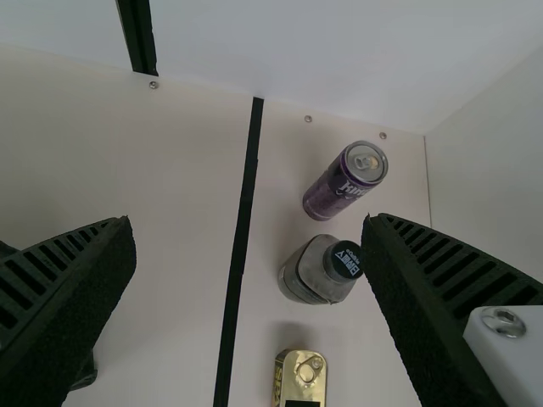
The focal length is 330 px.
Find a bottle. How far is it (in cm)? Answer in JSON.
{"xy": [314, 275], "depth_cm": 34.5}
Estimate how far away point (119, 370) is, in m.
0.387
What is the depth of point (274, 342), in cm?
43.7
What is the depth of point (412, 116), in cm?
57.0
